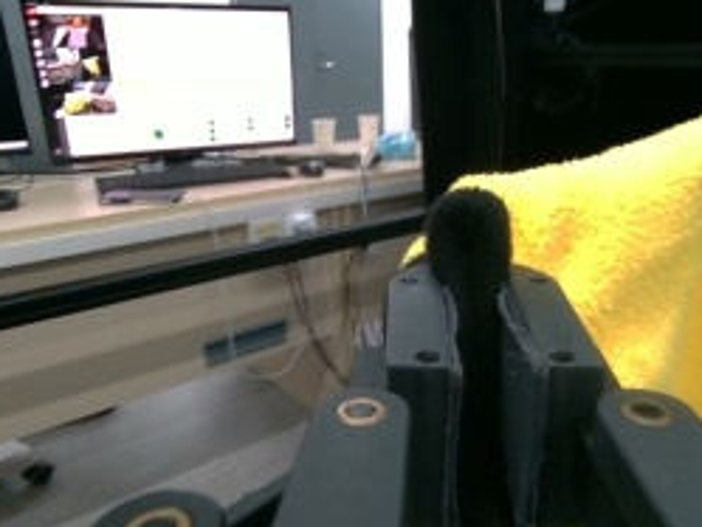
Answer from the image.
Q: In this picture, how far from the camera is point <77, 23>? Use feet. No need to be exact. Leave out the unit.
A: 5
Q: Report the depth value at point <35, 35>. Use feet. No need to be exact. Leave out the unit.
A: 5
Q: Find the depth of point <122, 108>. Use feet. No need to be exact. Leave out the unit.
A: 5
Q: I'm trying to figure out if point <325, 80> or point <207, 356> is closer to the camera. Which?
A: point <207, 356>
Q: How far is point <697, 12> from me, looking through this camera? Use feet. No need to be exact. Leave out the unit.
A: 3
